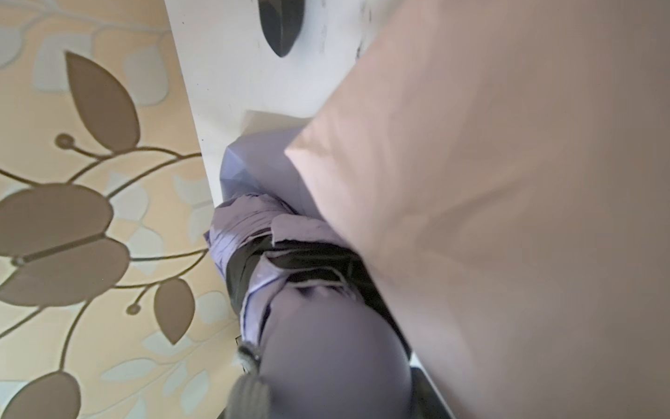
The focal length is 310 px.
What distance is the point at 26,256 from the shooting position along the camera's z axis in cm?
37.0

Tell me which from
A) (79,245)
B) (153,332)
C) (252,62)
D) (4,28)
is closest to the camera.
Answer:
(252,62)

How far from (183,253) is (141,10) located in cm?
30.6

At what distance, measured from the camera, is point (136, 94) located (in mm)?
390

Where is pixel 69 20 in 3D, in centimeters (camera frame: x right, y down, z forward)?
(-29.2, -19.3, 34.3)

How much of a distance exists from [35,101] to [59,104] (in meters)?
0.020

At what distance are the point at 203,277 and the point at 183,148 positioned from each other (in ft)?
0.664

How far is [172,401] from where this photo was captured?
1.843 feet

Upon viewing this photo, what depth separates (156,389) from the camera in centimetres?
53.4

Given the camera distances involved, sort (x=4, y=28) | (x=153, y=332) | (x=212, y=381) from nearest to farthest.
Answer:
(x=4, y=28) → (x=153, y=332) → (x=212, y=381)

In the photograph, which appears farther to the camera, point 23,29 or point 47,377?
point 47,377

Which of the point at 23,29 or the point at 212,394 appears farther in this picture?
the point at 212,394

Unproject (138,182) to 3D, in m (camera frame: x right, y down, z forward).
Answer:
(-0.264, -0.033, 0.419)

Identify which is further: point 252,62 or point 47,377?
point 47,377

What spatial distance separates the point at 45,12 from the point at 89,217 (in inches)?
8.46

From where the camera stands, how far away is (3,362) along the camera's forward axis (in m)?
0.393

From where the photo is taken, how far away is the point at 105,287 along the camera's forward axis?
0.434m

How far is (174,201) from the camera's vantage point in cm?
45.4

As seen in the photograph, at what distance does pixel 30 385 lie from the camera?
0.418 meters

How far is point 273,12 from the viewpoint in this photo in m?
0.145

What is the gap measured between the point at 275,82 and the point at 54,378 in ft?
1.706

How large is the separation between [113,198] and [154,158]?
69 millimetres

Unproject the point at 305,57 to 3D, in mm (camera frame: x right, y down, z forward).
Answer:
(-14, -70, 155)
